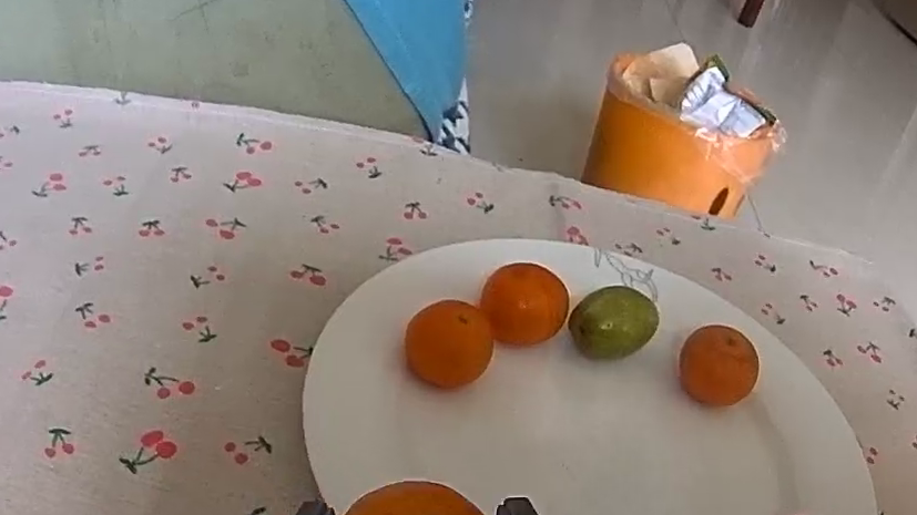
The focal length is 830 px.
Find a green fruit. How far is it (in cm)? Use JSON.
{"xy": [615, 321], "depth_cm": 30.1}
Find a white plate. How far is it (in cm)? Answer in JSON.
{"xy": [609, 452], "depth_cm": 27.8}
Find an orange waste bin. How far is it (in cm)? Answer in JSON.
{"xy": [645, 152], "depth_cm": 79.2}
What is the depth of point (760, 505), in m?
0.269
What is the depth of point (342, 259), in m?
0.337
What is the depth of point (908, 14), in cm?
278.4
